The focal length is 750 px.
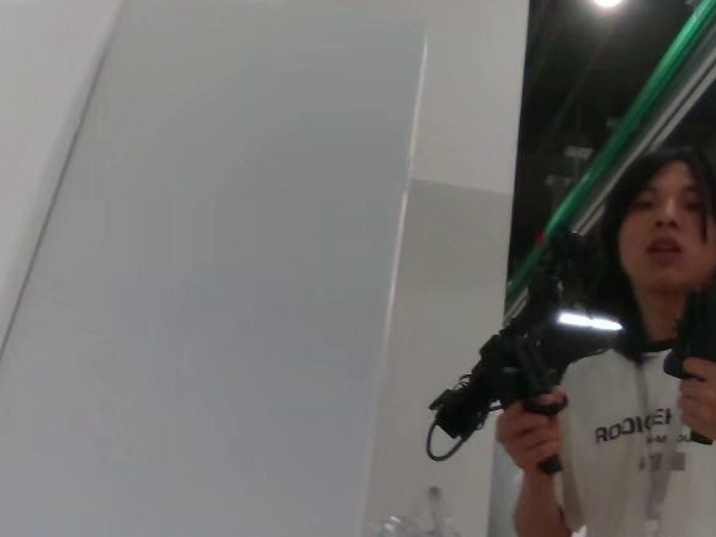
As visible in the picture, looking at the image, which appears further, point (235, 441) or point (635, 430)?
point (635, 430)

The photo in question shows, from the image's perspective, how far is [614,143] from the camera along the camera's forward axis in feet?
10.949

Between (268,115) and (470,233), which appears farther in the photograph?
(470,233)

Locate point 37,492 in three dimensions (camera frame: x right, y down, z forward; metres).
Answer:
(-0.307, 0.215, 0.721)

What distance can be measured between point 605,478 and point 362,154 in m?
0.579

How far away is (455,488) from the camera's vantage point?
5.788 feet

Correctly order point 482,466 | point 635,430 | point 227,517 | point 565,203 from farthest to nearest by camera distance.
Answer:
point 565,203
point 482,466
point 635,430
point 227,517

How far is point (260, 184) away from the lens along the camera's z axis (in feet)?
2.786

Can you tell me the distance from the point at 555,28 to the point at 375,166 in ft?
10.252

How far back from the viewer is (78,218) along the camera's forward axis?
83.0 centimetres

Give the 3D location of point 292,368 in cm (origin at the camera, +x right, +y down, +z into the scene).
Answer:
(-6.8, 10.4, 77.5)

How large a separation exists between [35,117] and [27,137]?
0.079 ft

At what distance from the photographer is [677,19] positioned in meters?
3.440

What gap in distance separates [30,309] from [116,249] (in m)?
0.107

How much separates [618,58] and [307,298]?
3316mm

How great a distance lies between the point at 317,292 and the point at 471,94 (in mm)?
1240

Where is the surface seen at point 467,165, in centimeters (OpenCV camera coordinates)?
(27.1, -25.5, 186.4)

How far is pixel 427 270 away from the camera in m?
1.921

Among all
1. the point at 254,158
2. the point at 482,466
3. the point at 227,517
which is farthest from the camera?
the point at 482,466

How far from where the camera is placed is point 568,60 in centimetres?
375.7

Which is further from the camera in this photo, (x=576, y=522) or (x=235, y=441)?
(x=576, y=522)

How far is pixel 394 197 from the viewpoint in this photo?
84.8 centimetres

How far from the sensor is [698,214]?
1080mm
